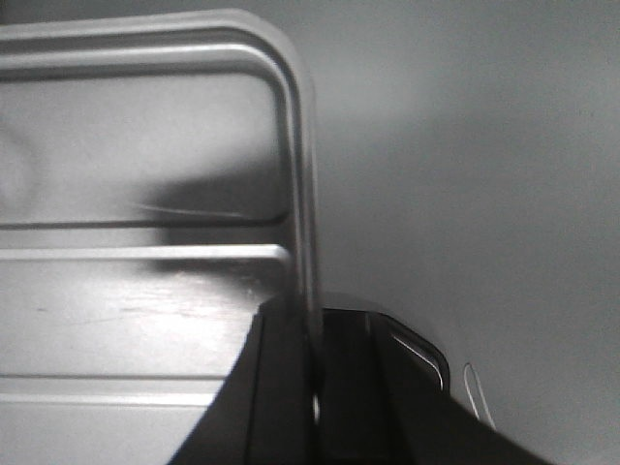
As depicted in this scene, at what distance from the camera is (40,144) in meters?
0.129

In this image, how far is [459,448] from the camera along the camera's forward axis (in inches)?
2.53

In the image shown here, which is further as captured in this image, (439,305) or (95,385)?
(439,305)

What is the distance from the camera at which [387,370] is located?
0.284ft

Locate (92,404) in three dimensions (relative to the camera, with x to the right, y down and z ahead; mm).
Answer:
(-68, 59, 151)

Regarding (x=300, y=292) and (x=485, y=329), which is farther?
(x=485, y=329)

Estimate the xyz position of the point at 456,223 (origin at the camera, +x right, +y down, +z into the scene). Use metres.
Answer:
(0.311, 0.014, 1.007)

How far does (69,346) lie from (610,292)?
1.086 meters

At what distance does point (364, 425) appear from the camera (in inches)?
3.12

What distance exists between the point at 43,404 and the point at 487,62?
1.006 m

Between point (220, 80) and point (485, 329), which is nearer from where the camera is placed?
point (220, 80)

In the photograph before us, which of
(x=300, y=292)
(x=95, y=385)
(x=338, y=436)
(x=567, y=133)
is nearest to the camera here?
(x=338, y=436)

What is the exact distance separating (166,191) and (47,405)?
0.269ft

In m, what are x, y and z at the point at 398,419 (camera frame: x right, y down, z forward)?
(0.013, 0.030, 0.072)

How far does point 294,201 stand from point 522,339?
40.14 inches

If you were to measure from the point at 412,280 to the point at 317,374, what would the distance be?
96.1 cm

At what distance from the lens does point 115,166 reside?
0.130 metres

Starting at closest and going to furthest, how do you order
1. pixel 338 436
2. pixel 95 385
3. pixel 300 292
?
pixel 338 436 < pixel 300 292 < pixel 95 385

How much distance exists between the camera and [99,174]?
13.1 centimetres

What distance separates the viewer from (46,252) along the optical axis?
0.449 ft

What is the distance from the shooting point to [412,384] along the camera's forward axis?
0.268 feet

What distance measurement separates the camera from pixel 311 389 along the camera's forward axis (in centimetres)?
8.7

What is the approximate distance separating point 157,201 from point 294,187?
0.039 m
